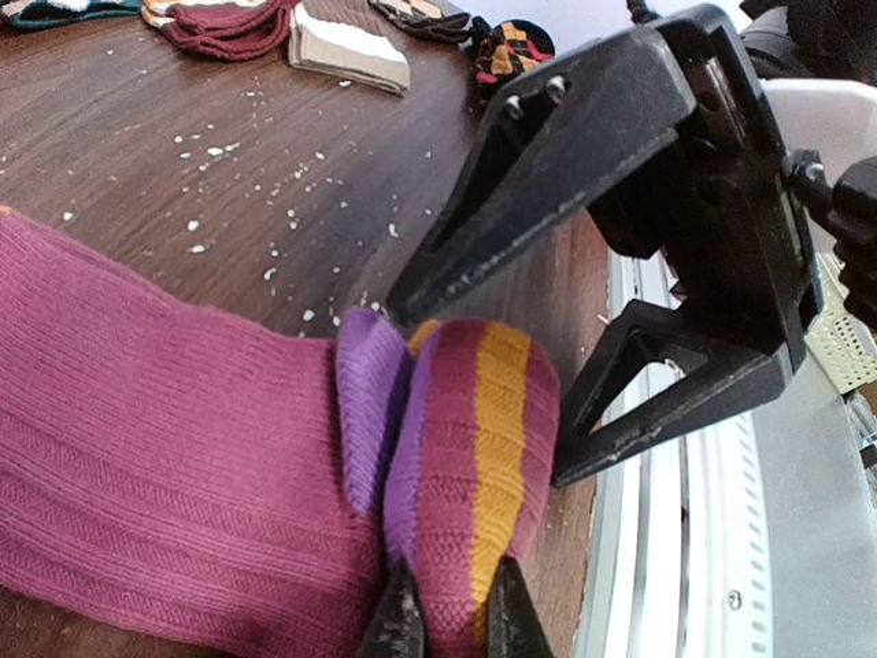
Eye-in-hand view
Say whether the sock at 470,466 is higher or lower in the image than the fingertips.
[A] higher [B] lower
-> [A]
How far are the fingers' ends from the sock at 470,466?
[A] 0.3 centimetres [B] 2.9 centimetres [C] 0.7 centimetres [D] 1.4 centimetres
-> [B]
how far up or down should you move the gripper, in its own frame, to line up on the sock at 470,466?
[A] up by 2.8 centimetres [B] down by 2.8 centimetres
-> [A]
